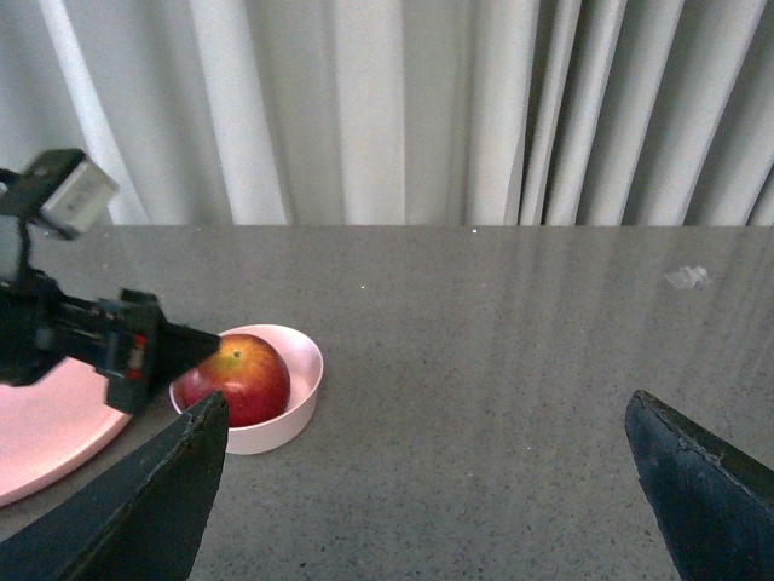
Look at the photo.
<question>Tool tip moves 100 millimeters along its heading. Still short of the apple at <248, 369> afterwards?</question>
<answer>yes</answer>
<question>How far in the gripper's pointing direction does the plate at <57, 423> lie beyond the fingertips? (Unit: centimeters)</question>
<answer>roughly 21.2 centimeters</answer>
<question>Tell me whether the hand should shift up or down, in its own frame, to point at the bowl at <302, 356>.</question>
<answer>down</answer>
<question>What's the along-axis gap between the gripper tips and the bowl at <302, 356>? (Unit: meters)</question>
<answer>roughly 0.260 meters</answer>
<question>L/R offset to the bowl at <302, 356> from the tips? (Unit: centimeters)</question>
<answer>left: 8.2 centimeters</answer>
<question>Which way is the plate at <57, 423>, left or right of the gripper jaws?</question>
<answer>left</answer>
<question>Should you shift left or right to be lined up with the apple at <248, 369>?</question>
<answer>left</answer>
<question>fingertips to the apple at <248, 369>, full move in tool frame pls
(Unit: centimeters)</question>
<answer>left: 11.1 centimeters, down: 15.5 centimeters and forward: 20.4 centimeters</answer>
